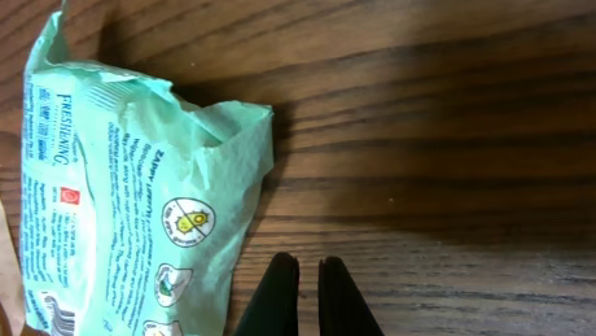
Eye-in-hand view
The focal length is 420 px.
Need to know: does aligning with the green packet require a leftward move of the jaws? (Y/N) Y
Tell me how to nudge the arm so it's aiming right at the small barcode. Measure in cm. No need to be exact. left by 8 cm, down by 3 cm
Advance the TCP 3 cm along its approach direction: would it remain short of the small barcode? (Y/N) N
